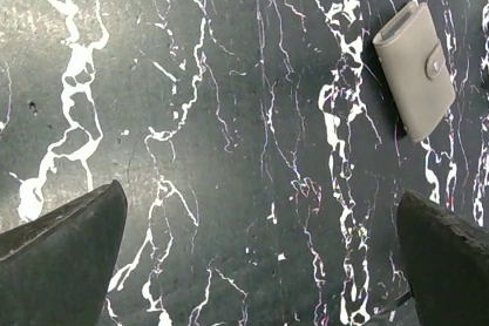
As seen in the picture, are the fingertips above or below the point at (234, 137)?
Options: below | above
below

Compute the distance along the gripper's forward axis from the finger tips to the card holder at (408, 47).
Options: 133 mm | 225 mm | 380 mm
225 mm

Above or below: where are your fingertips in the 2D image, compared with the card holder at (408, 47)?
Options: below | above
below

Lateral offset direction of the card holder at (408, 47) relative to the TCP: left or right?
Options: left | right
right

